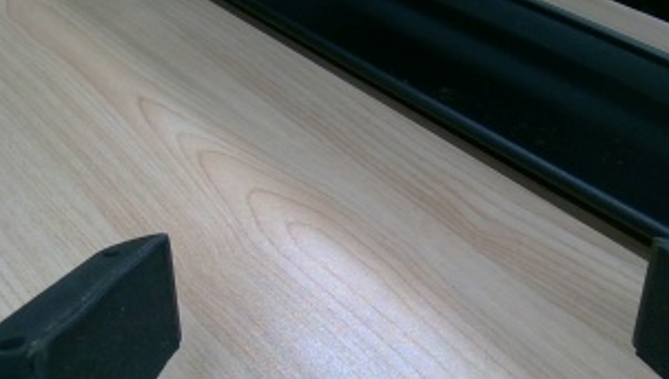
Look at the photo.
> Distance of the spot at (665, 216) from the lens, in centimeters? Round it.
about 25 cm
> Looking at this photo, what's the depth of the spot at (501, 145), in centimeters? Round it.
about 29 cm
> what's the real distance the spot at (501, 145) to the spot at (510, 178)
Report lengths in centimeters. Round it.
about 2 cm
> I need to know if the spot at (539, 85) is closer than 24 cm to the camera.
no
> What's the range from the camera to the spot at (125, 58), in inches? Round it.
about 13 in
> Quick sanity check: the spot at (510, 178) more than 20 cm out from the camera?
yes
